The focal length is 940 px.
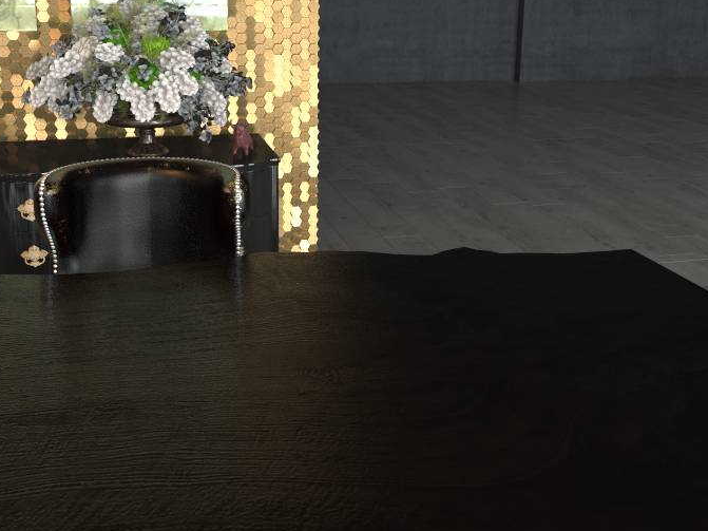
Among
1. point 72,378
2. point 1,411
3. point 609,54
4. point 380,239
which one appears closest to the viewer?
point 1,411

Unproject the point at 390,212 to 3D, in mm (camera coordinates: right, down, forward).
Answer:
(237, -339, 5974)

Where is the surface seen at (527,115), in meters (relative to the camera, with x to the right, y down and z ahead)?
(1.79, -1.55, 9.58)

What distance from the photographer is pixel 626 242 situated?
5450 mm

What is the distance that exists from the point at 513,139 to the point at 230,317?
22.4ft

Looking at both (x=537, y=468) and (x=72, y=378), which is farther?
(x=72, y=378)

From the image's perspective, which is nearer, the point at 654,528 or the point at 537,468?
the point at 654,528

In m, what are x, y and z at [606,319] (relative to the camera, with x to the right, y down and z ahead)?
(0.50, 0.11, 1.85)

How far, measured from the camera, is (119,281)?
2017mm

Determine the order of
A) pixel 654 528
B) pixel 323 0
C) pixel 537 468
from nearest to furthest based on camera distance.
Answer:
pixel 654 528 < pixel 537 468 < pixel 323 0

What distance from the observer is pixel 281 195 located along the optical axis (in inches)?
189

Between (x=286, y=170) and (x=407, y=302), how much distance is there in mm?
2915

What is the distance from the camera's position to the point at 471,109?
9899 millimetres

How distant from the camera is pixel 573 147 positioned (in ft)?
26.5

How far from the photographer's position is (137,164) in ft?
7.67

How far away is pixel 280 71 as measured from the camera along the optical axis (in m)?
4.58

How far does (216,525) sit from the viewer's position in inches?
46.9

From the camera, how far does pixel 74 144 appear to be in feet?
14.1

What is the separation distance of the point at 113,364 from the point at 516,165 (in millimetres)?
6049

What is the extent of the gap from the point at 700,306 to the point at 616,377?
430 millimetres

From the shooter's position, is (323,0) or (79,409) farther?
(323,0)

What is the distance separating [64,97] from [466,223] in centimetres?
276

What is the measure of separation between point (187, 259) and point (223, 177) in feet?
0.82
